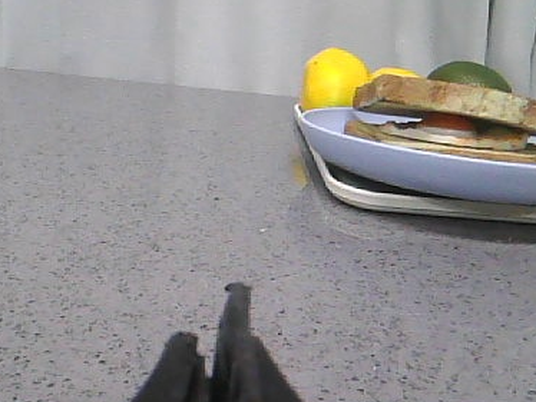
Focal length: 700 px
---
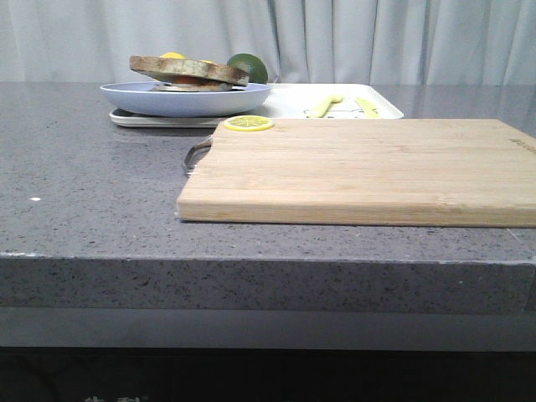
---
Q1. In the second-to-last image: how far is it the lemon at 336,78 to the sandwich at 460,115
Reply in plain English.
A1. It's about 7 in.

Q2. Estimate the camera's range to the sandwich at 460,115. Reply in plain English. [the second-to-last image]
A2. It's roughly 19 in from the lens.

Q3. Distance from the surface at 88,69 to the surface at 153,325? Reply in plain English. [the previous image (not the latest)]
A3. Around 21 in, point to point.

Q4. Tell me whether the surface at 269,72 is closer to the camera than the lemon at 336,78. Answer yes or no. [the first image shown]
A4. No

